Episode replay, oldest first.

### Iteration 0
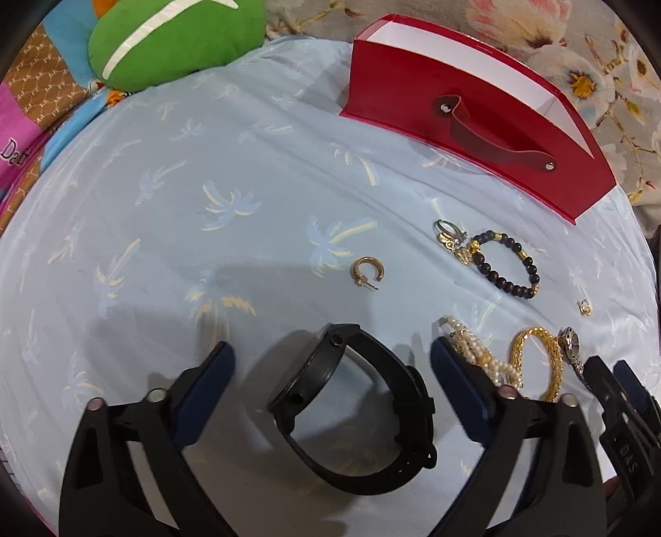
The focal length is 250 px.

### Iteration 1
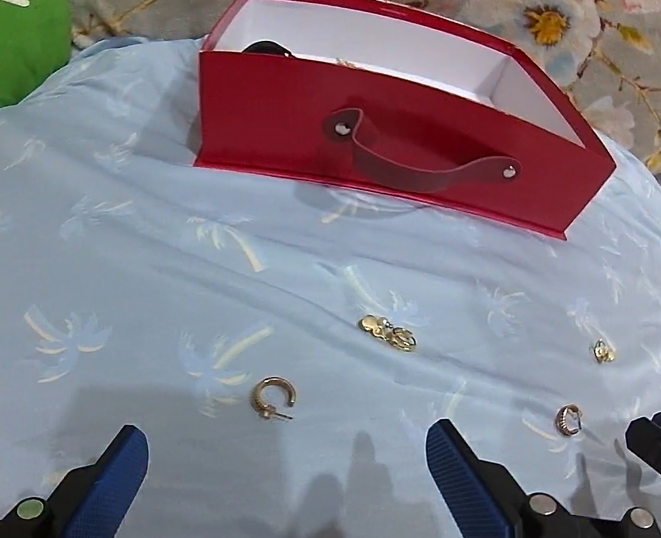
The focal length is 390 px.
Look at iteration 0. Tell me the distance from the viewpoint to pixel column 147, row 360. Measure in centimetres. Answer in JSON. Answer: {"value_cm": 10.7}
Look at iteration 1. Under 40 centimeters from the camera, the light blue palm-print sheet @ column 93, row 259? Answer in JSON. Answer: {"value": true}
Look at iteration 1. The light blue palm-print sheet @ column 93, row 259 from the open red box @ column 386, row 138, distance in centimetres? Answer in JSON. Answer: {"value_cm": 19.7}
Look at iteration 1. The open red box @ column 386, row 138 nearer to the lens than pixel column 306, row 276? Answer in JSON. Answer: {"value": false}
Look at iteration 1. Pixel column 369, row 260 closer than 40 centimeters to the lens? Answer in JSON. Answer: {"value": true}
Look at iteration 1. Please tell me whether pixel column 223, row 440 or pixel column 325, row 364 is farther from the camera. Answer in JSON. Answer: {"value": "pixel column 325, row 364"}
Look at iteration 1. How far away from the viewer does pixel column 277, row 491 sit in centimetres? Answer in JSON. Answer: {"value_cm": 13.1}
